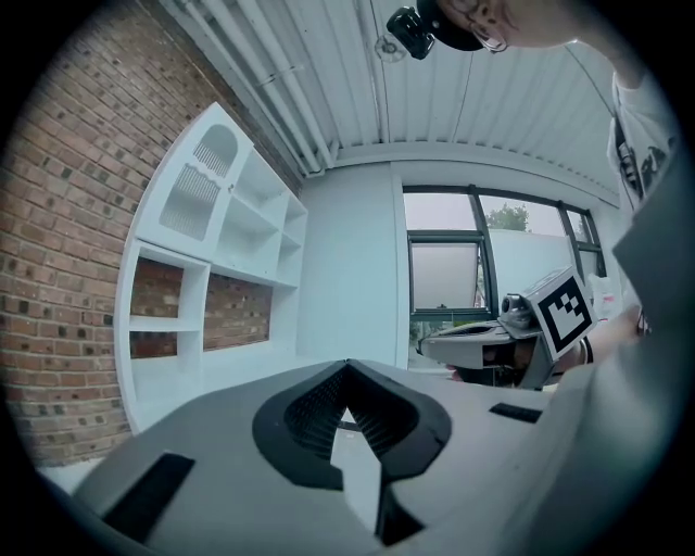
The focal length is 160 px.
From where the picture was taken, the hutch at (217,240) is about 0.55 m away.
The estimated distance from the spot at pixel (251,306) to the hutch at (217,240) is 0.72 m.
The range from the camera to the spot at pixel (496,217) is 1.56 m.
From the camera's viewpoint, the farther of the spot at pixel (251,306) and the spot at pixel (450,255) is the spot at pixel (450,255).
From the viewpoint of this photo, the spot at pixel (303,260) is 1.55 m away.
The depth of the spot at pixel (382,228) is 1.47 m.
Seen from the camera, the spot at pixel (383,219) lies at a depth of 1.48 m.
The distance from the camera to the spot at pixel (324,219) is 1.60 m.
